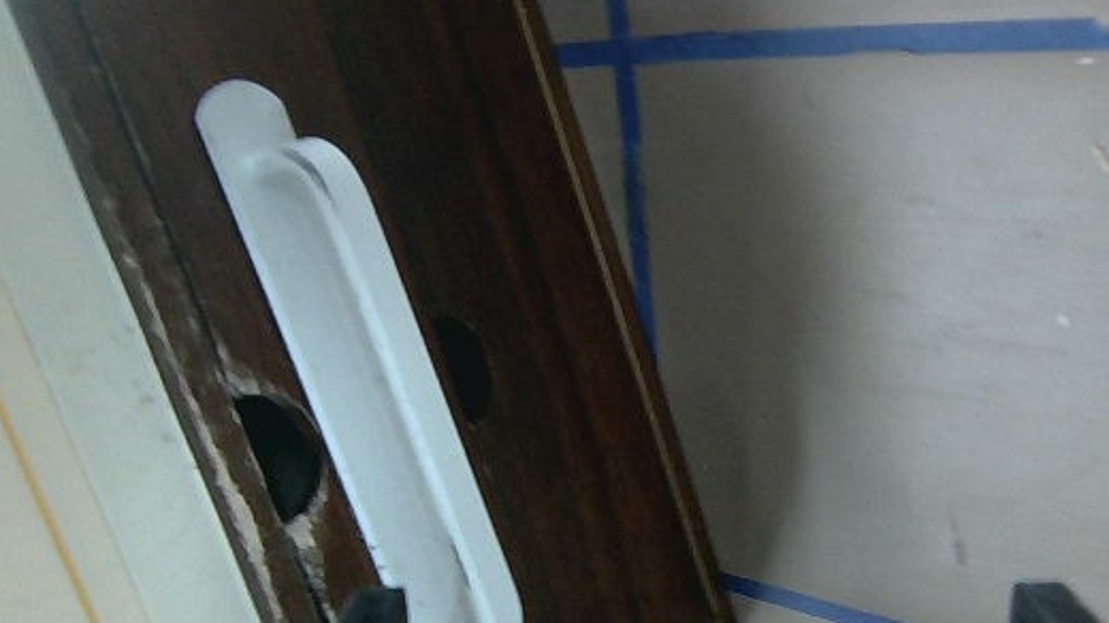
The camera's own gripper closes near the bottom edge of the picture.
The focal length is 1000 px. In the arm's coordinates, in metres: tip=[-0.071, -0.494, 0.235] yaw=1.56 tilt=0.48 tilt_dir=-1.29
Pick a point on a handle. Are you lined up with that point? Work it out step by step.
Handle: pixel (299, 199)
Spot straight below the gripper: (976, 259)
Offset right in the picture ≈ -0.159 m
Offset up in the picture ≈ 0.038 m
Picture right, in the arm's axes = (cos(yaw), sin(yaw)) = (cos(1.56), sin(1.56)) = (0.011, 1.000)
Picture up, in the arm's axes = (-sin(yaw), cos(yaw)) = (-1.000, 0.011)
Move = offset right × picture right + offset up × picture up = -0.159 × (0.011, 1.000) + 0.038 × (-1.000, 0.011) = (-0.040, -0.159) m
Goal = tip + move = (-0.071, -0.494) + (-0.040, -0.159) = (-0.111, -0.653) m
Length of the move = √((-0.040)² + (-0.159)²) = 0.164 m
Lined up (within 0.02 m)? 0.164 ≥ 0.02, so no
